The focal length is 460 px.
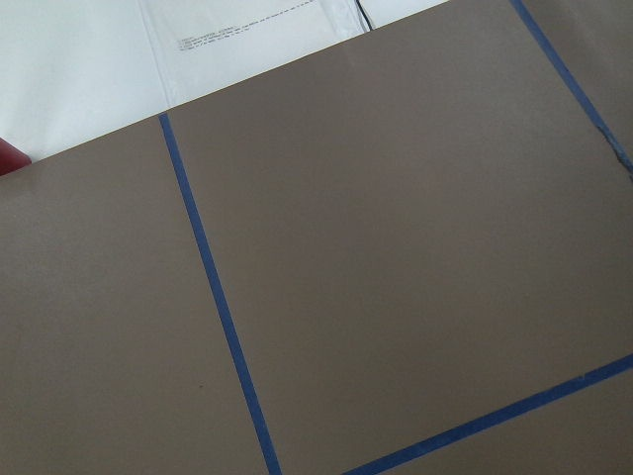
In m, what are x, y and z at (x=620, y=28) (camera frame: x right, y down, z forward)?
(0.316, -0.221, 0.475)

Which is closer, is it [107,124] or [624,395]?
[624,395]

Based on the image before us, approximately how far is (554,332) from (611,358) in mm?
49

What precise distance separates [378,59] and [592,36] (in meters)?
0.22

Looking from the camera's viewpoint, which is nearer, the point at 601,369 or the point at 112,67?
the point at 601,369

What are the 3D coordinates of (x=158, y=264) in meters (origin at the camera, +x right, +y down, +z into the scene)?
(-0.155, 0.024, 0.451)

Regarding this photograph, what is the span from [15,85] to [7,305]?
15.03 inches

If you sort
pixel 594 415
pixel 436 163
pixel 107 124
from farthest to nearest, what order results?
pixel 107 124, pixel 436 163, pixel 594 415

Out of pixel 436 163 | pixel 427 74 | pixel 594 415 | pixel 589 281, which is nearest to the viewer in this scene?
pixel 594 415

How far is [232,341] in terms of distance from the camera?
16.59 inches

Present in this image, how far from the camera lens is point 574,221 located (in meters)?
0.42

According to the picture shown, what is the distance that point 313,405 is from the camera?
1.307ft

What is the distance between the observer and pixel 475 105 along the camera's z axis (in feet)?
1.53

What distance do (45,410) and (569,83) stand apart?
1.953 ft

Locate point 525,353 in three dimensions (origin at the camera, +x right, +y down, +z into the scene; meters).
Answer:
(0.178, 0.097, 0.392)

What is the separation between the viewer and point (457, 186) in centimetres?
44.3

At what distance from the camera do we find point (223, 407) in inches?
15.96

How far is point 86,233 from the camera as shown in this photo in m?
0.47

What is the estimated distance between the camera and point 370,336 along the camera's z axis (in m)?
0.41

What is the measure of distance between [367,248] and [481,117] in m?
0.18

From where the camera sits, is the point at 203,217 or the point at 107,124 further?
the point at 107,124

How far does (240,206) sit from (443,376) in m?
0.25

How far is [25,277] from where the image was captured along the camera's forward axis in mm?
461
